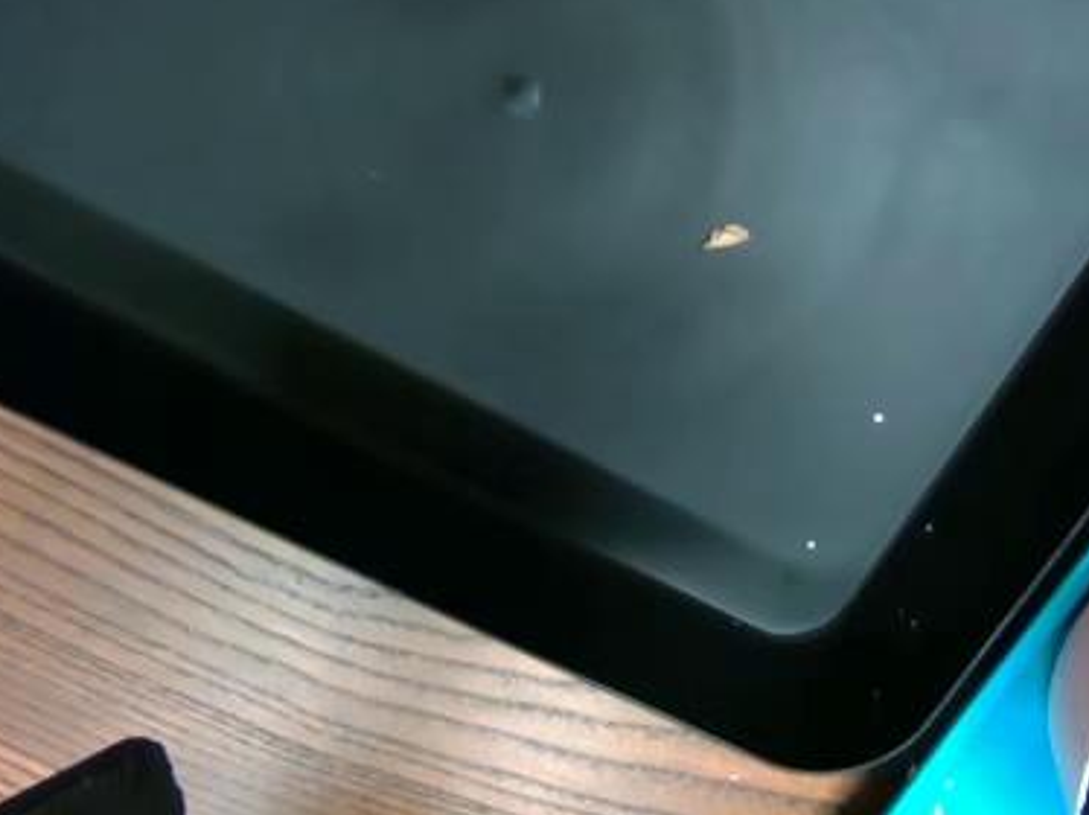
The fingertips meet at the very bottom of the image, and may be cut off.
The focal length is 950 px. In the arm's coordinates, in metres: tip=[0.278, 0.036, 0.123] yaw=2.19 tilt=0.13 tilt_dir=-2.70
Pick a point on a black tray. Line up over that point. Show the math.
Black tray: pixel (505, 414)
Going straight down, the gripper lands at: (618, 428)
Gap right in the picture ≈ -0.026 m
Gap up in the picture ≈ 0.003 m
Picture right, in the arm's axes = (cos(yaw), sin(yaw)) = (cos(2.19), sin(2.19)) = (-0.580, 0.814)
Picture up, in the arm's axes = (-sin(yaw), cos(yaw)) = (-0.814, -0.580)
Move = gap right × picture right + gap up × picture up = -0.026 × (-0.580, 0.814) + 0.003 × (-0.814, -0.580) = (0.013, -0.023) m
Target = tip + move = (0.278, 0.036) + (0.013, -0.023) = (0.291, 0.013) m
Length of the move = √(0.013² + (-0.023)²) = 0.026 m
Already lined up (within 0.02 m)? 0.026 ≥ 0.02, so no
